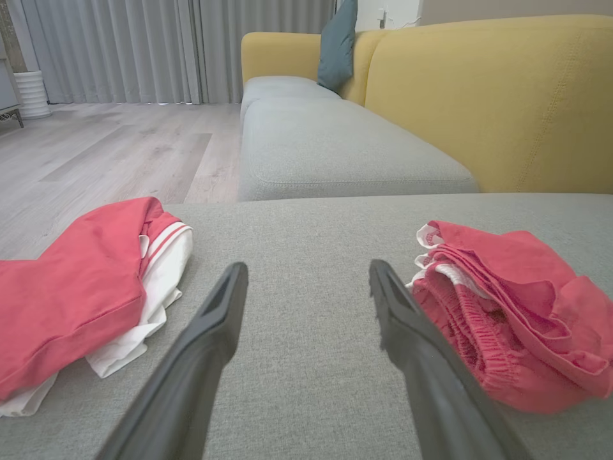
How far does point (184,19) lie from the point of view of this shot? About 311.2 centimeters.
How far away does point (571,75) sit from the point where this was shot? 59.1 centimeters from the camera.
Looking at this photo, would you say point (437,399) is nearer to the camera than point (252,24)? yes
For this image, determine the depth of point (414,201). Depth: 49.7 centimeters.
